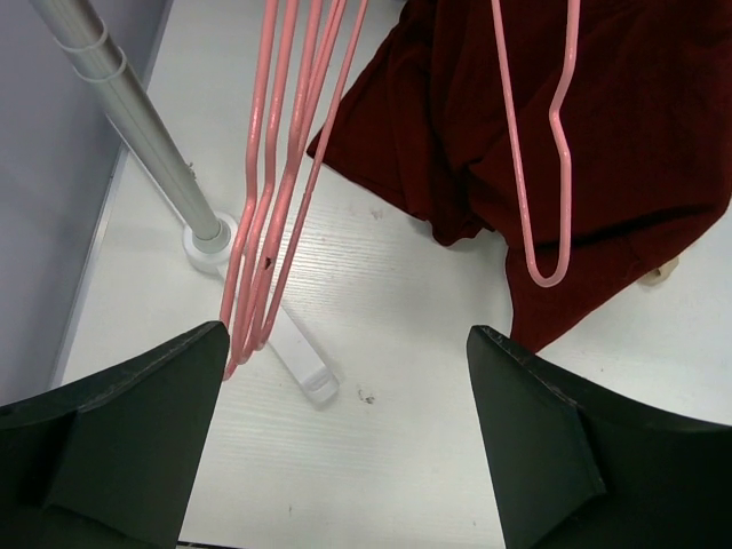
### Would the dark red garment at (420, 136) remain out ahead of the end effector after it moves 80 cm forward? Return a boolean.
false

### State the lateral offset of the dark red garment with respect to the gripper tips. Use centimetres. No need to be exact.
Probably 7 cm right.

